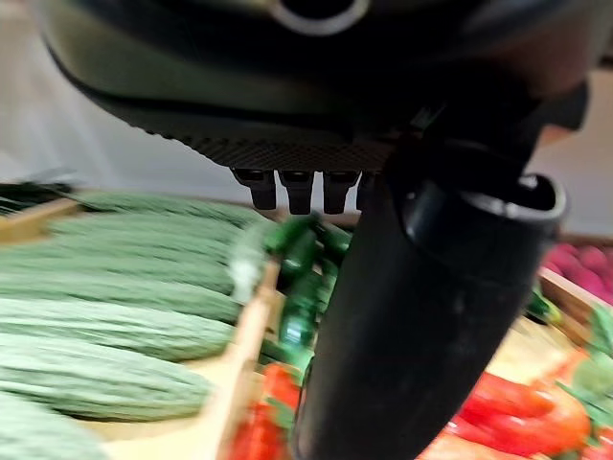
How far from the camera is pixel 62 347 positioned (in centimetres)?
18.9

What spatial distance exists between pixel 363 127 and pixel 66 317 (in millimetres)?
268

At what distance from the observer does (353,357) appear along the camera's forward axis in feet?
0.222

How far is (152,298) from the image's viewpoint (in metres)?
0.257

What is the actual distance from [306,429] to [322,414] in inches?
0.55

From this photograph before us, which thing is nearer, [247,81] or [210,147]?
[247,81]

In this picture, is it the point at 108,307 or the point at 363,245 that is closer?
the point at 363,245

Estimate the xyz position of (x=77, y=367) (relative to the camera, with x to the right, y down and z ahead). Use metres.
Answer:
(-0.151, 0.078, 0.182)

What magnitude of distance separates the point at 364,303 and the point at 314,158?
0.130ft

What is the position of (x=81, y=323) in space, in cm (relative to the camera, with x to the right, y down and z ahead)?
(-17.6, 5.9, 21.6)

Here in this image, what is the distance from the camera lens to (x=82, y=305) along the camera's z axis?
9.08 inches

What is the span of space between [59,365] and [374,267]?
22.1 centimetres

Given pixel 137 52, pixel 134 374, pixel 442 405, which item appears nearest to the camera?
pixel 137 52

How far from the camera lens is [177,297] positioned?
265mm

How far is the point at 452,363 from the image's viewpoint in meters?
0.061

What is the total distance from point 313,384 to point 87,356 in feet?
0.600

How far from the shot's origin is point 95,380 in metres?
0.180

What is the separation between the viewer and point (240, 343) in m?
0.241

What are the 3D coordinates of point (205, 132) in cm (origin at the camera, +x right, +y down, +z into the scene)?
(-2.4, -2.3, 6.1)

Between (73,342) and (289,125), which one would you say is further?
(73,342)

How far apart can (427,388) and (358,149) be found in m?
0.056

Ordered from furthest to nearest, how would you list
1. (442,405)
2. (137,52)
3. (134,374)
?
(134,374) → (442,405) → (137,52)

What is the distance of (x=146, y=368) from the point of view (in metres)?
0.191
